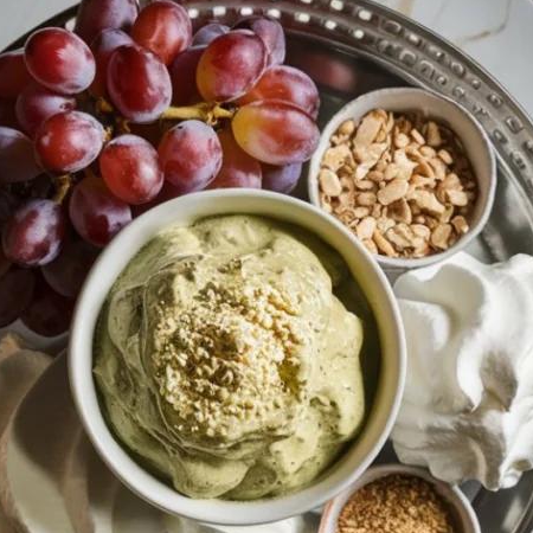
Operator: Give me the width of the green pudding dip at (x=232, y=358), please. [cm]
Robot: 8.7 centimeters
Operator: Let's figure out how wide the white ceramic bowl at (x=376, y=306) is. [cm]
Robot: 10.7 centimeters
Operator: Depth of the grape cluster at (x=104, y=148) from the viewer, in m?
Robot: 0.430 meters
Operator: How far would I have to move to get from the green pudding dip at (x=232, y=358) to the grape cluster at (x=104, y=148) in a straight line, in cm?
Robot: 9.0 centimeters
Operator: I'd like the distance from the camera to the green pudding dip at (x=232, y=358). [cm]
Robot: 39.0 centimeters
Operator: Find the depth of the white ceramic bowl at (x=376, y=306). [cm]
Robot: 41.7 centimeters
